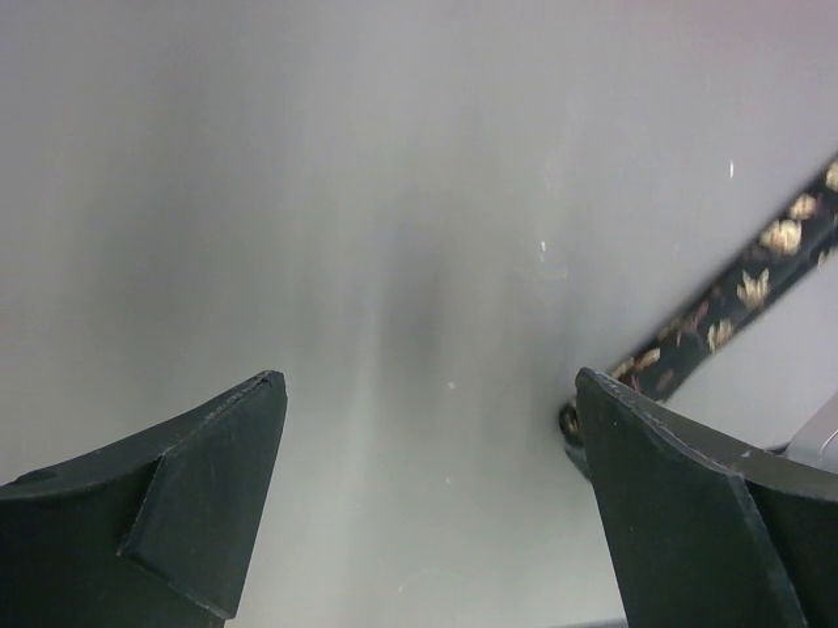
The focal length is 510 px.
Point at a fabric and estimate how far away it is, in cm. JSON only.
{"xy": [799, 241], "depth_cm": 35.1}
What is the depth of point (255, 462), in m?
0.125
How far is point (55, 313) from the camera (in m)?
0.205
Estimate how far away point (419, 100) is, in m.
0.253
